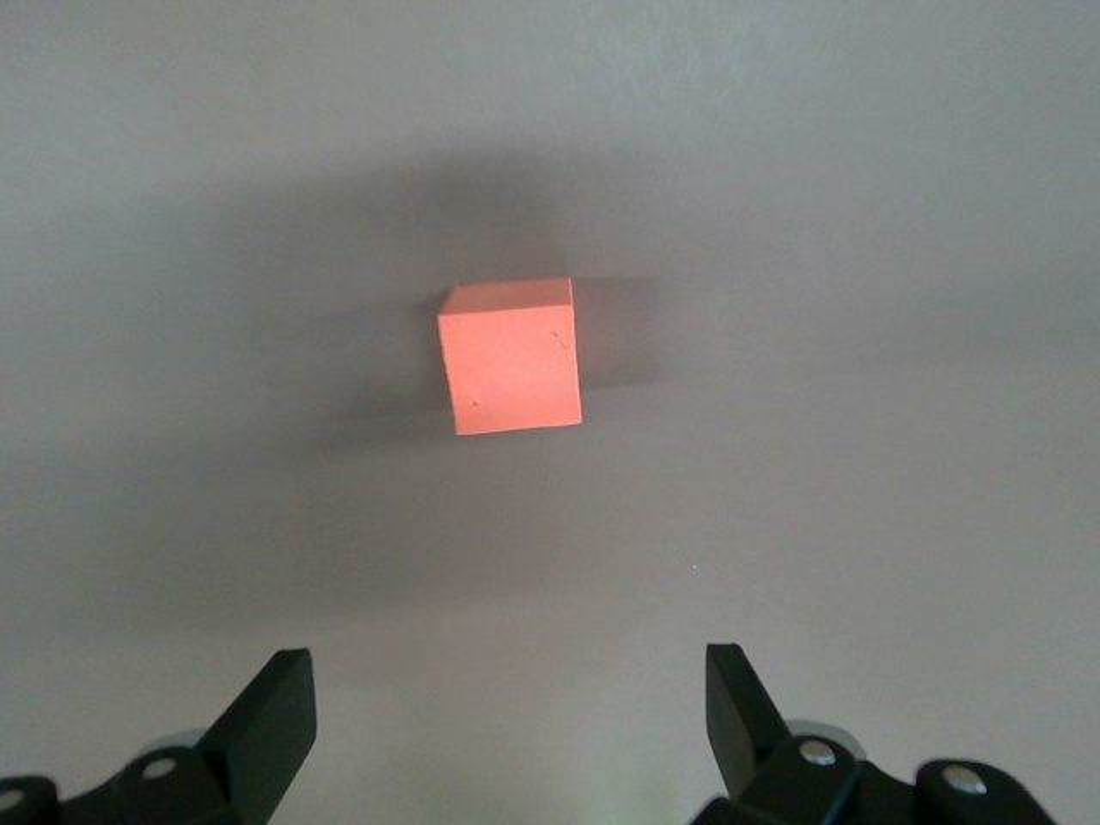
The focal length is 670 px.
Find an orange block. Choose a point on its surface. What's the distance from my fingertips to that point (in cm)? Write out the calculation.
Where the fingertips would meet: at (510, 657), depth ~ 16.4 cm
Orange block: at (506, 330), depth ~ 31.3 cm
Ahead = object depth - fingertip depth = 31.3 - 16.4 = 14.9 cm
Right of the fingertips ~ -1.2 cm
Down from the fingertips ~ -9.9 cm
Distance = sqrt(ahead**2 + right**2 + down**2) = sqrt(14.9**2 + (-1.2)**2 + (-9.9)**2) = 17.9 cm
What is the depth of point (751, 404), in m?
0.395
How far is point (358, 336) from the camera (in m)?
0.378
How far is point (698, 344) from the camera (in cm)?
38.0
